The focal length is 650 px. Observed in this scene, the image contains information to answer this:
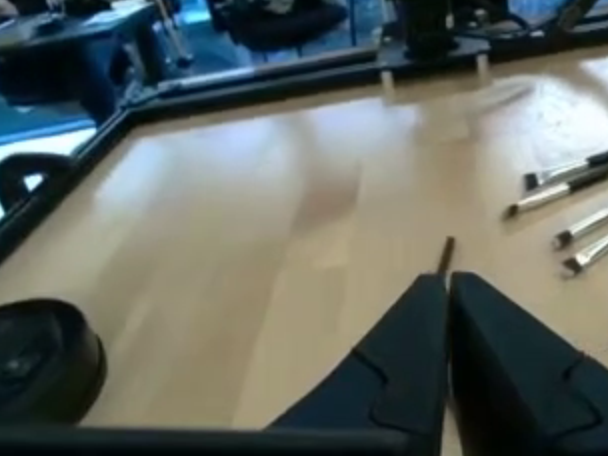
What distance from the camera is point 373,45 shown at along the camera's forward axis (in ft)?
2.62

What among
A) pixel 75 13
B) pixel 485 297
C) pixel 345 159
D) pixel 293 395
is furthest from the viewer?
pixel 75 13

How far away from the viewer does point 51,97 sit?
255.1cm

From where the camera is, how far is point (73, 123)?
335.1 cm

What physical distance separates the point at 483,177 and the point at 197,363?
247mm

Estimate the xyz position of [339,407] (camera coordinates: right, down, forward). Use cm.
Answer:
(0.4, 1.7, 6.3)

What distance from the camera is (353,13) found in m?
2.99

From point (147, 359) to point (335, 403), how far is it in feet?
1.12

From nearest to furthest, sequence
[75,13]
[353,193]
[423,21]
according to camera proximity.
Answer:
[353,193] < [423,21] < [75,13]

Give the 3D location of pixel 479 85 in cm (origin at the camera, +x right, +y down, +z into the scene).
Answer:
(18.3, -14.9, 65.2)

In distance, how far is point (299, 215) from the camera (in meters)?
0.50

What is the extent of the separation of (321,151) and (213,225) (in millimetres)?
133

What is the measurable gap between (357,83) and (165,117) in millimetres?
233

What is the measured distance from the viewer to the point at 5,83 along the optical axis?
8.210 ft

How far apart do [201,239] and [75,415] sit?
182 mm

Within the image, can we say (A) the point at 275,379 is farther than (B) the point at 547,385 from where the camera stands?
Yes

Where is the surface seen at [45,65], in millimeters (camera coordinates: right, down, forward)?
(-939, -601, 2469)

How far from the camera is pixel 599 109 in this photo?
53.4 centimetres

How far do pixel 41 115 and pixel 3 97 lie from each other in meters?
0.88

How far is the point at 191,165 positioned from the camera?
639mm

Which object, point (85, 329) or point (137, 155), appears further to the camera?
point (137, 155)

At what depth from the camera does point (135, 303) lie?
0.45 meters
